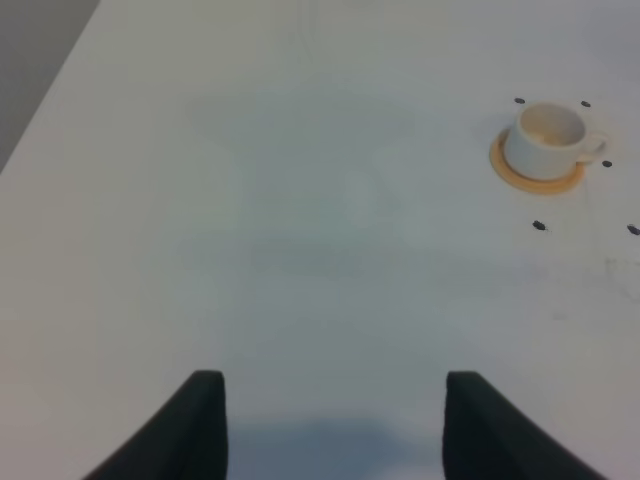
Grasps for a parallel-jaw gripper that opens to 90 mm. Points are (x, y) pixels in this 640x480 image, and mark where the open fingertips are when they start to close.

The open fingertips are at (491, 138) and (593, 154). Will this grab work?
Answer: Yes

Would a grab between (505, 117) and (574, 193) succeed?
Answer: Yes

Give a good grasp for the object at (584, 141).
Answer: [[492, 137], [593, 167]]

